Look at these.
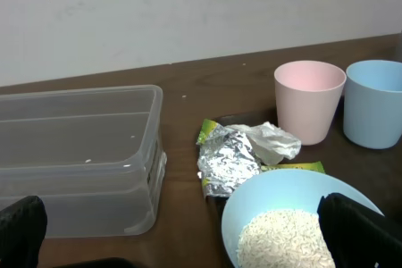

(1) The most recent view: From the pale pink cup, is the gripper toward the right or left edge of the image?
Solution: left
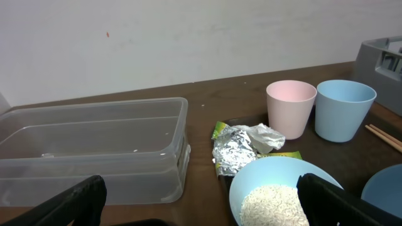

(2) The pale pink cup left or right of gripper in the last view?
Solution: right
